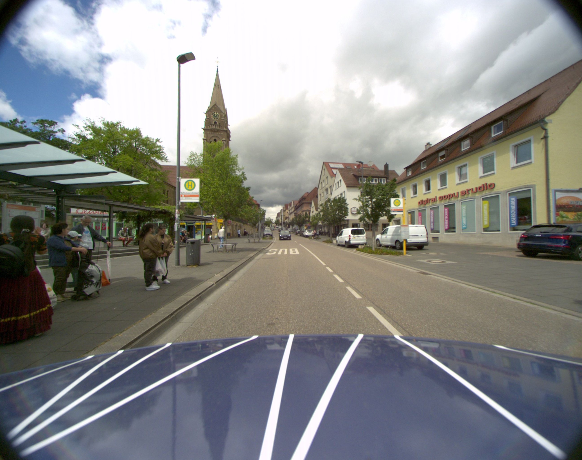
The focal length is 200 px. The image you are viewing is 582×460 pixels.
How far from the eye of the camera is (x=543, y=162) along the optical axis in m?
12.1

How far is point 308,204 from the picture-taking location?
69118 millimetres

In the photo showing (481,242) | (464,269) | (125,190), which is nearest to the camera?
(125,190)

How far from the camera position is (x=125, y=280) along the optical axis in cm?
607

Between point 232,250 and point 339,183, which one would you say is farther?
point 339,183

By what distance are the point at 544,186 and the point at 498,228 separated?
3.60 meters

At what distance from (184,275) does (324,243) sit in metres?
19.2

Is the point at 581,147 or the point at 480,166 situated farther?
the point at 480,166

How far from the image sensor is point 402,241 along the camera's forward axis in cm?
1432

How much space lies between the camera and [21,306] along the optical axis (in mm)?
2536

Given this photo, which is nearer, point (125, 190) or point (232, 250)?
point (125, 190)

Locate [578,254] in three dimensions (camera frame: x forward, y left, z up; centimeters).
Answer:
(818, -1146, -87)

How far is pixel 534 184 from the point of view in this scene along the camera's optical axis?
41.1 ft

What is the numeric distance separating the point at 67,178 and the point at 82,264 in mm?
1688

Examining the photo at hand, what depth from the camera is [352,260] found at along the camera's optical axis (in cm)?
1086

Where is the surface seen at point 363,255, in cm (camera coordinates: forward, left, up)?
(1310, -456, -149)

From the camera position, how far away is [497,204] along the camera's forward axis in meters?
14.8

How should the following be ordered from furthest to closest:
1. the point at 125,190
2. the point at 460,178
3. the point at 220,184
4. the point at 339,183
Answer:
the point at 339,183 > the point at 460,178 > the point at 220,184 > the point at 125,190

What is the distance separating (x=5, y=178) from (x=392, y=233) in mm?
17352

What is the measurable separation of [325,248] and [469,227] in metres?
11.9

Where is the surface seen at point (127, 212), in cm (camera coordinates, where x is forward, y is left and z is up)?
(1467, 1185, 139)

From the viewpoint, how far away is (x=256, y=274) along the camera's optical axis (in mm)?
7929

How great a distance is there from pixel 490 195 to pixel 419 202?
7.58 m
